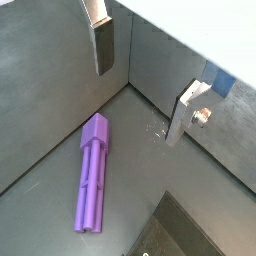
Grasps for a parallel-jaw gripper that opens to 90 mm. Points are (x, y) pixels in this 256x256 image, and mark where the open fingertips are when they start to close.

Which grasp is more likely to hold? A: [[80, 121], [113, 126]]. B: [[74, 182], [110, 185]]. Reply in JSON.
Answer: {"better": "B", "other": "slips"}

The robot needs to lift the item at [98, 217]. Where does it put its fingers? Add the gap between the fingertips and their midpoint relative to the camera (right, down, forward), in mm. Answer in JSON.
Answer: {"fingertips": [[72, 162], [110, 163]], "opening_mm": 72, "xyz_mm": [-61, 47, 287]}

